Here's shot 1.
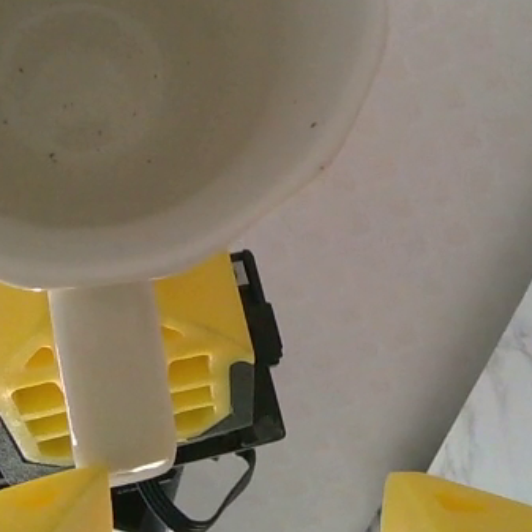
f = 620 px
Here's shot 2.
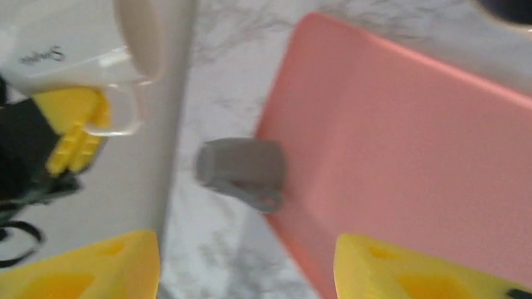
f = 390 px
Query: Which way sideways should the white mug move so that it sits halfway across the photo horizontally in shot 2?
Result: right
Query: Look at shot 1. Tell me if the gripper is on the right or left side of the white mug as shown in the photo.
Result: right
